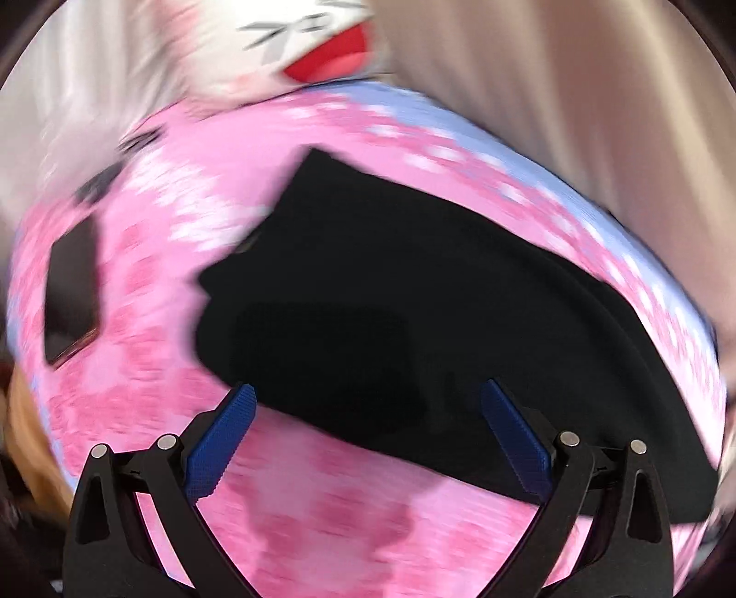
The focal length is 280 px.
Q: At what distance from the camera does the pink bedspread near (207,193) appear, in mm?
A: 225
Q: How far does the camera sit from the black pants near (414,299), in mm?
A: 191
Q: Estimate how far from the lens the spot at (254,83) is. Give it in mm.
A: 306
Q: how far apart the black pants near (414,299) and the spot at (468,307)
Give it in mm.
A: 41
